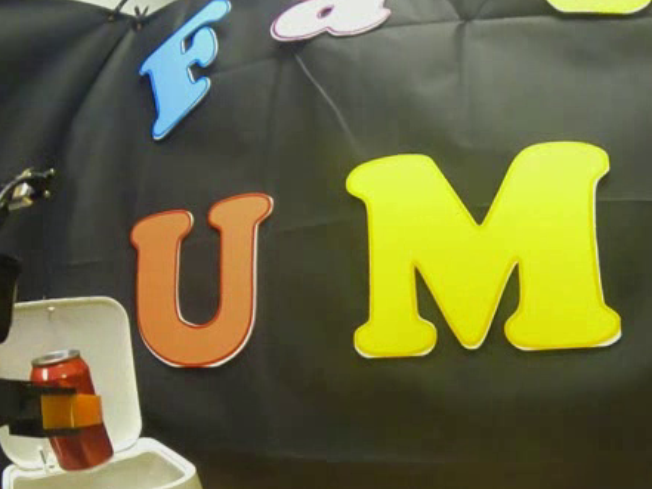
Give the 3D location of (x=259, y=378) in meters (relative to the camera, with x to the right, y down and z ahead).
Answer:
(-0.110, 0.220, 0.697)

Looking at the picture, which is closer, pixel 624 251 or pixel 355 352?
pixel 624 251

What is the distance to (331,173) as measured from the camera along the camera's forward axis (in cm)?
70.5

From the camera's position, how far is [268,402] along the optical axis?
0.689 metres

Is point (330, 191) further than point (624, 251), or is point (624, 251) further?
point (330, 191)

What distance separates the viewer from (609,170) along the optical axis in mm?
523

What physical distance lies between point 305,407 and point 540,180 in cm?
48.6

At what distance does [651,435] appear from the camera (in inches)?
17.97

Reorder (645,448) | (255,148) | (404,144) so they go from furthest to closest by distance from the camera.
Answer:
(255,148) → (404,144) → (645,448)

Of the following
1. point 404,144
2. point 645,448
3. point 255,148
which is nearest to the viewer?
point 645,448

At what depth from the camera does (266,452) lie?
2.258 ft

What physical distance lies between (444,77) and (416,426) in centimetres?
57.1

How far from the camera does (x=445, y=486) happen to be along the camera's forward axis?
0.579 metres

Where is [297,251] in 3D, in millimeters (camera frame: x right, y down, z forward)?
(-42, 11, 702)

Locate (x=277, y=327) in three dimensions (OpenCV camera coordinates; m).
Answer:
(-0.075, 0.133, 0.695)

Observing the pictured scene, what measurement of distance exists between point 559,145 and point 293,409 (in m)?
0.565

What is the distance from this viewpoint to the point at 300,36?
79.3 centimetres

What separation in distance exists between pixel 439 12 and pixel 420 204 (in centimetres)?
39.3

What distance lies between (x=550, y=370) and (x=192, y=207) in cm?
63.2

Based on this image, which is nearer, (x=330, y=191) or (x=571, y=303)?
(x=571, y=303)

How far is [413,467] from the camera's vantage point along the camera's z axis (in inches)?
23.26

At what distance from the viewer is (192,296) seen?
0.768 metres

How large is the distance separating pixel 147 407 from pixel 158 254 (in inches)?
11.82
